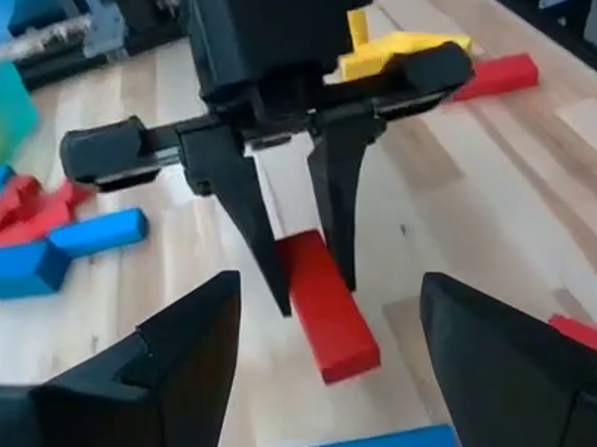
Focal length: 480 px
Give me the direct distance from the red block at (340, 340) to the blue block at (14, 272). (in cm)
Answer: 26 cm
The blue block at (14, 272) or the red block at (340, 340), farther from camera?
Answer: The blue block
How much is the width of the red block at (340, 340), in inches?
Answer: 1 in
